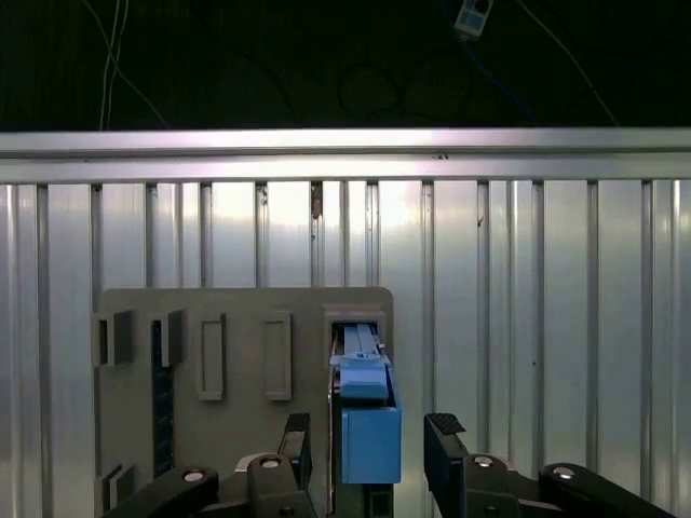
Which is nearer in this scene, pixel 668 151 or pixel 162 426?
pixel 162 426

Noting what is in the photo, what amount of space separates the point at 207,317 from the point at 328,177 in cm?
12.9

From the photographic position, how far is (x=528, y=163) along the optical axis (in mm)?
307

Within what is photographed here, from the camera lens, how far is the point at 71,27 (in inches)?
44.91

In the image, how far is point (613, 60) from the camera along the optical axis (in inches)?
44.72

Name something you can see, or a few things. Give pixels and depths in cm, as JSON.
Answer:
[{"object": "slatted metal table", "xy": [540, 325], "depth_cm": 31.3}]

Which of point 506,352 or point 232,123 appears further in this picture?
point 232,123

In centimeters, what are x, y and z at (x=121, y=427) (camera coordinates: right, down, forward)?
(-15.7, 11.7, 30.2)

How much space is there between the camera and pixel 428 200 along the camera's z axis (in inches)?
12.28

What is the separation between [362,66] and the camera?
1127 millimetres

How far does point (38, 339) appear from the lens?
0.309 metres

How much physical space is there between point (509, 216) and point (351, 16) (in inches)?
40.36

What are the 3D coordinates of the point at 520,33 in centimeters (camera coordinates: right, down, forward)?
(47.3, -61.1, 112.6)

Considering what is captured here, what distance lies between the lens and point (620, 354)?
0.310 m

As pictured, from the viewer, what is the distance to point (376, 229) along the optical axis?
31.1cm

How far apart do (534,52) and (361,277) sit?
1.118m

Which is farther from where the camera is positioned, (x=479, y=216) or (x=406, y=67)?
(x=406, y=67)

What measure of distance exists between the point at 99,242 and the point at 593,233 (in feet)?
1.182
